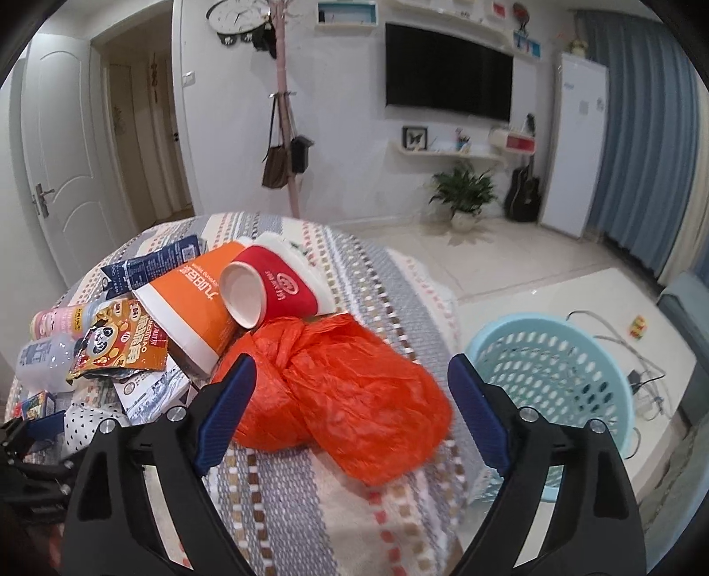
Find the orange plastic bag and give the pixel. Not visible? Then just say missing. -> <350, 403>
Where along the depth axis is the coat rack, counting from the camera? (Unit: centimeters) Don't use digits. Not visible? Then just say missing. -> one hundred seventeen centimetres
Do you see a light blue laundry basket anywhere? (Y/N) -> Y
If you measured straight from the orange paper cup seen at <195, 301> to point <182, 120> with a ruler, what would you get? (Unit: centimeters) Don't use digits. Not visible? Then just say missing. -> one hundred seventy-two centimetres
distance from point <527, 99> to point <467, 178>? (Unit: centimeters) Don't use digits. -> one hundred six centimetres
Which has the lower depth value, point <516, 119> or point <406, 396>? -> point <406, 396>
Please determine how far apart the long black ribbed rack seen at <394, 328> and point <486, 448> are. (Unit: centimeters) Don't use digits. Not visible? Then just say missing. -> missing
